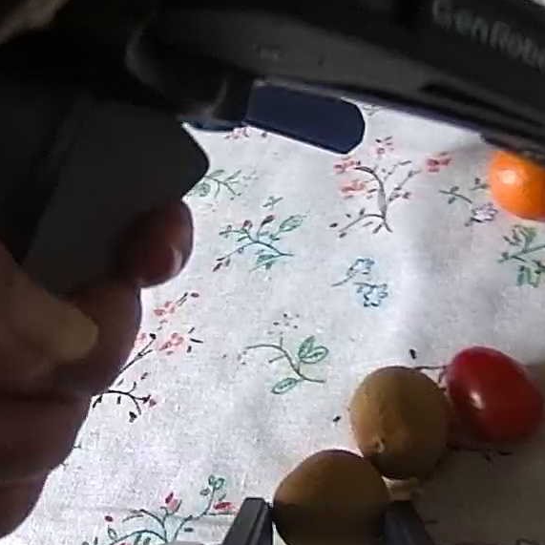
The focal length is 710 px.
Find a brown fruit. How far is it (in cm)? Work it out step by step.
Location: (399, 412)
Endpoints: (398, 366), (398, 478)
Size in pixels = 478 − 366 = 112 px
Actual size ≈ 2.8 cm
Depth = focal length × actual size / size in pixels = 710 × 2.8 / 112 = 17.7 cm
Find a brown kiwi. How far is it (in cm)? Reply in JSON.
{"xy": [330, 502], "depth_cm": 13.8}
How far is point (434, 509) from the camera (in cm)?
17.7
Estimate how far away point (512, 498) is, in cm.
17.0
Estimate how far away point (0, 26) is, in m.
0.078
